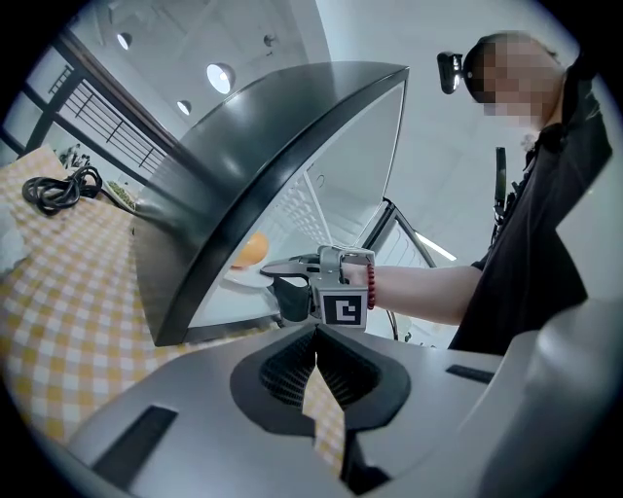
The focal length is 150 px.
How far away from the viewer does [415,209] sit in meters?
3.21

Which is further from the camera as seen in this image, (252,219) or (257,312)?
(257,312)

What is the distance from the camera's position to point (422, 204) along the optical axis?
2.93 m

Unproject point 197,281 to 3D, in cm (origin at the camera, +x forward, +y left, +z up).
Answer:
(8.1, 7.7, -2.0)

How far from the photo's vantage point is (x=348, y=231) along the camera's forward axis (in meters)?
0.47

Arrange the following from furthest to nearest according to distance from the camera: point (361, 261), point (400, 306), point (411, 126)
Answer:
point (411, 126)
point (361, 261)
point (400, 306)

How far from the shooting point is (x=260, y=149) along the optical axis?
0.09 meters

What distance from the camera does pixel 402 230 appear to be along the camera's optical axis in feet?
1.61

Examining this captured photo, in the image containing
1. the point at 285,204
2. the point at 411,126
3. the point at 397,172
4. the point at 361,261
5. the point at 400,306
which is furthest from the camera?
the point at 397,172

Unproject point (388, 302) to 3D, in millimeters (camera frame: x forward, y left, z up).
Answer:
(180, -101, -70)

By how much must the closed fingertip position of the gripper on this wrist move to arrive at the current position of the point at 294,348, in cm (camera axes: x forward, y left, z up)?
(-3.2, 2.0, -0.5)

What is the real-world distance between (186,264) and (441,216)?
420.2 centimetres

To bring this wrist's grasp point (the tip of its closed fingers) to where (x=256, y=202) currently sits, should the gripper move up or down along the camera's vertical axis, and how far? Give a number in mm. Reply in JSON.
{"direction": "up", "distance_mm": 85}

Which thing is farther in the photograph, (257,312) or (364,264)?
(364,264)

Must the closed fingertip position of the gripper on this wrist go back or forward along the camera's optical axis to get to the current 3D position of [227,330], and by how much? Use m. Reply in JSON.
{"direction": "forward", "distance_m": 0.027}

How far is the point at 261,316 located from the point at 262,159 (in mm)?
192

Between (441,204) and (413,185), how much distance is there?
78.1 cm

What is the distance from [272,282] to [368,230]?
0.35 meters

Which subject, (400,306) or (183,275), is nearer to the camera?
(183,275)

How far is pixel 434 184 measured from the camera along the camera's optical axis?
2.35 meters

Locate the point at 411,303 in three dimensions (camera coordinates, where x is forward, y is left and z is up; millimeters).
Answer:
(169, -129, -71)

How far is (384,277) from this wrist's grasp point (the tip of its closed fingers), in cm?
12.3

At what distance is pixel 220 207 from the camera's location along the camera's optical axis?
0.271 ft

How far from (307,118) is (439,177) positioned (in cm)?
345.6

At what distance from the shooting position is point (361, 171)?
0.39 m

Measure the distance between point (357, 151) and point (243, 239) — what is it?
37.4cm

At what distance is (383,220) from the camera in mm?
453
